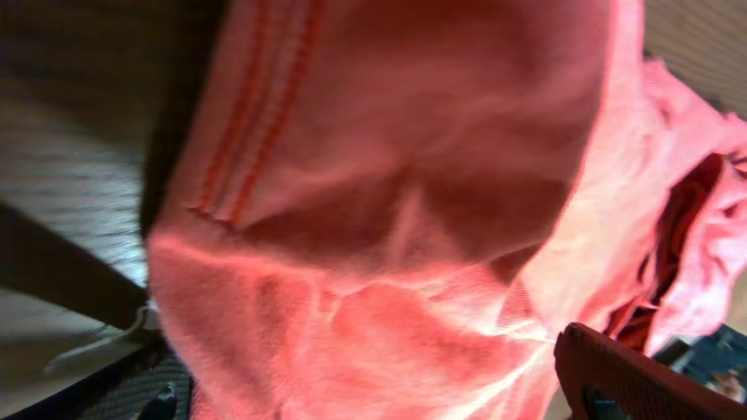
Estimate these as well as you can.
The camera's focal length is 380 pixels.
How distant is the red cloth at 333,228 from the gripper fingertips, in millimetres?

34

